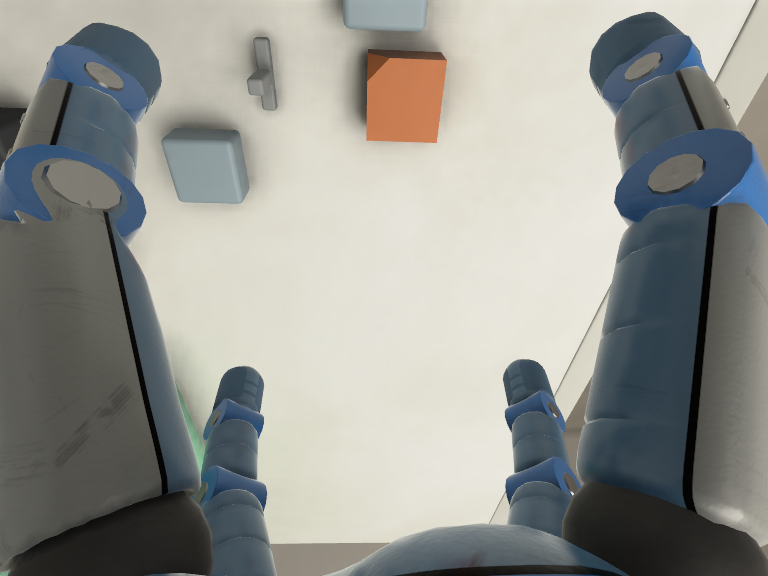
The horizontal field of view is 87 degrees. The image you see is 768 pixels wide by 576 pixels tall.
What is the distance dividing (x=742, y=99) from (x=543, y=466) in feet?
1.109

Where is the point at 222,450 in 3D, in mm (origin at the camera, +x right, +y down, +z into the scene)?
(-54, 54, 135)

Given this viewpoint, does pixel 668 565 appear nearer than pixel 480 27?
Yes

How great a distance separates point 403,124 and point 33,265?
10.28 inches

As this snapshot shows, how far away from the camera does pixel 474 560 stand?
2.9 cm

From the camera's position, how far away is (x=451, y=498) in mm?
718

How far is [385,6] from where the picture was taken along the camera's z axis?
0.237 metres

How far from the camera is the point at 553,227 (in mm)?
368

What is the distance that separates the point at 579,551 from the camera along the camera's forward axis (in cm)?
3.2

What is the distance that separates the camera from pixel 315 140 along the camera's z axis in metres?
0.313

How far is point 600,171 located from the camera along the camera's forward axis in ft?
1.097

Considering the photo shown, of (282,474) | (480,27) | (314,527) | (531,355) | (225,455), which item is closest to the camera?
(225,455)

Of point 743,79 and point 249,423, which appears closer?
point 249,423

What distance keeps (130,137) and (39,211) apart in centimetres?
3.0

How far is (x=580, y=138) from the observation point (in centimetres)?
31.7

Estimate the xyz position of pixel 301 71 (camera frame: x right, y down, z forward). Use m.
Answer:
(-0.057, -0.151, 0.282)

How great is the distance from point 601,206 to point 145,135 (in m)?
0.377

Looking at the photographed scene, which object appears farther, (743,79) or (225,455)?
(743,79)

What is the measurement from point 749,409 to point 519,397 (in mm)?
122

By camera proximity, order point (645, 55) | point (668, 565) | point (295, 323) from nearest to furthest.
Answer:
point (668, 565) < point (645, 55) < point (295, 323)

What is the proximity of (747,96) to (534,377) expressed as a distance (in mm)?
303

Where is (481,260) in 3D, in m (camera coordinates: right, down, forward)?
(0.094, -0.026, 0.389)

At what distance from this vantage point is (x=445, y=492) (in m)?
0.702
